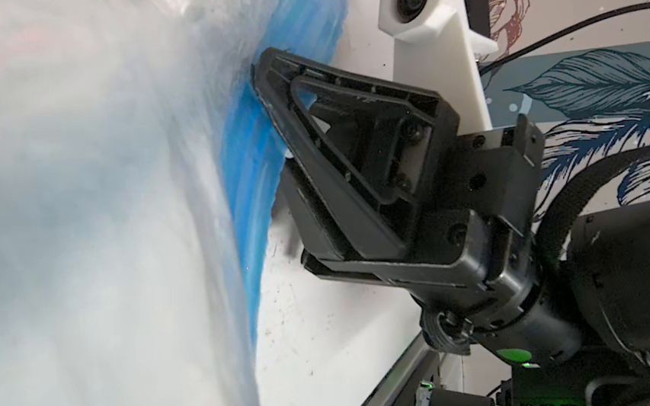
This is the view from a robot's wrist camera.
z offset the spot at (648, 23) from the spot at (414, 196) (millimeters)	461
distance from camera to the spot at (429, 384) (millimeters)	485
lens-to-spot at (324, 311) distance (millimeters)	303
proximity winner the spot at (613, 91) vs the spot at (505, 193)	spot at (505, 193)
